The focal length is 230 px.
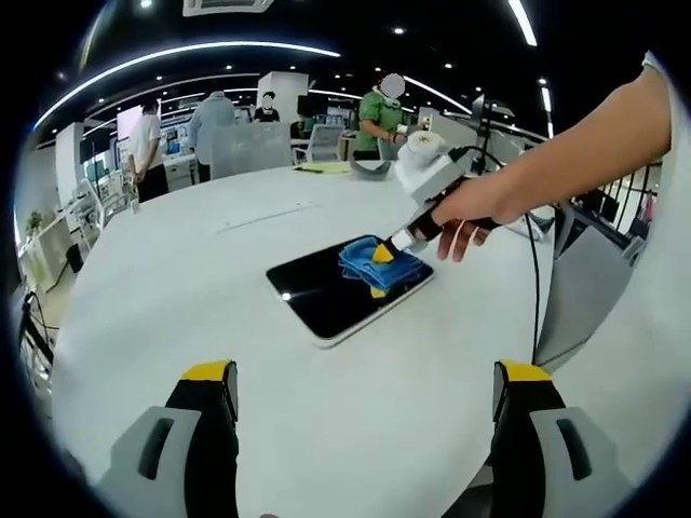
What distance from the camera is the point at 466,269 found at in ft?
1.29

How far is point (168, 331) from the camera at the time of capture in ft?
0.68

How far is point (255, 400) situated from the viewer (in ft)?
0.56

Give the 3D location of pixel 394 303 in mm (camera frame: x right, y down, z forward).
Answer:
(48, 53, 300)

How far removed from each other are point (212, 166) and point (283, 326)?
1.04m

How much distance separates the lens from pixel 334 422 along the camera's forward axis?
6.50 inches

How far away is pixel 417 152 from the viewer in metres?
0.22

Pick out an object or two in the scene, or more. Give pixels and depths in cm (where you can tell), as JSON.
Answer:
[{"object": "dark rectangular mirror", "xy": [328, 289]}, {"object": "round white table", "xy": [216, 248], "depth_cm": 37.5}, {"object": "yellow sheet", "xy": [327, 167], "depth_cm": 103.0}, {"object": "bunched blue cleaning cloth", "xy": [373, 266], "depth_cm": 33.4}, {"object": "cable", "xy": [537, 277]}]

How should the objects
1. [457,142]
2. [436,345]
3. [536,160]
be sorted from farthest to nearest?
[457,142]
[436,345]
[536,160]

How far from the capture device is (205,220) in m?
0.48

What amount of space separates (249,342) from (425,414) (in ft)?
0.65

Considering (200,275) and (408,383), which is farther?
(200,275)

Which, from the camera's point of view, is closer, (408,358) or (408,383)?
(408,383)

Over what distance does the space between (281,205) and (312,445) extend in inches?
21.91

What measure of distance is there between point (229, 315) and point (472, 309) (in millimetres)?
335

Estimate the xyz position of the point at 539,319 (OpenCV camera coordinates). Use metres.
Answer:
(0.301, 0.093, 0.284)

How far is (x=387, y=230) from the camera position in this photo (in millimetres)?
496

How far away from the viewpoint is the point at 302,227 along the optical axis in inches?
18.68
